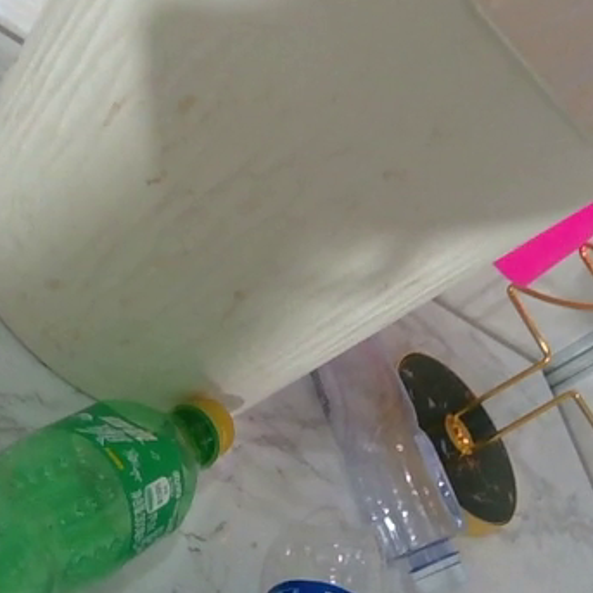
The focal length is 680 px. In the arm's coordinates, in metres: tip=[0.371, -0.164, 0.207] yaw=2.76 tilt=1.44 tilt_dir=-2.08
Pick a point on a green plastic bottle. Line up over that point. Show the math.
Green plastic bottle: pixel (66, 516)
Spot straight below the gripper: below the picture
Gap right in the picture: about 0.016 m
Gap up in the picture: about 0.073 m
Picture right, in the arm's axes = (cos(yaw), sin(yaw)) = (cos(2.76), sin(2.76)) = (-0.928, 0.372)
Picture up, in the arm's axes = (-sin(yaw), cos(yaw)) = (-0.372, -0.928)
Move = gap right * picture right + gap up * picture up = 0.016 * (-0.928, 0.372) + 0.073 * (-0.372, -0.928) = (-0.042, -0.062) m
Target = tip + move = (0.371, -0.164) + (-0.042, -0.062) = (0.329, -0.226) m
Length of the move = sqrt((-0.042)^2 + (-0.062)^2) = 0.075 m
Lined up to begin with (within 0.02 m)? 0.075 >= 0.02, so no
